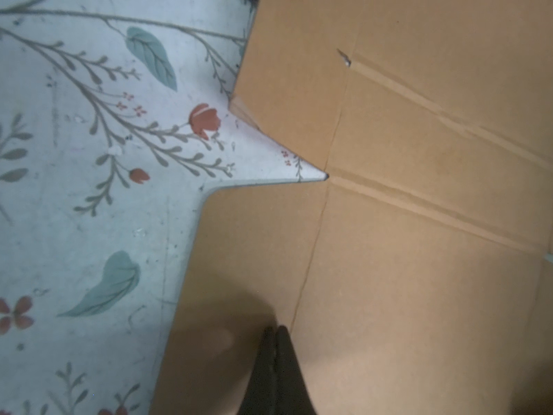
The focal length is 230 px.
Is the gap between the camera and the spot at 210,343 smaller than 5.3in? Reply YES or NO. YES
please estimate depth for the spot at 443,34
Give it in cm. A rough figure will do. About 11cm
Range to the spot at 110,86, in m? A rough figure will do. About 0.08m
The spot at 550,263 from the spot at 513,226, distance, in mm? About 38mm
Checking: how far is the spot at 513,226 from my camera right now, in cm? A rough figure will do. About 13cm
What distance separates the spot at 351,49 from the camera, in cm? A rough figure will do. About 10cm
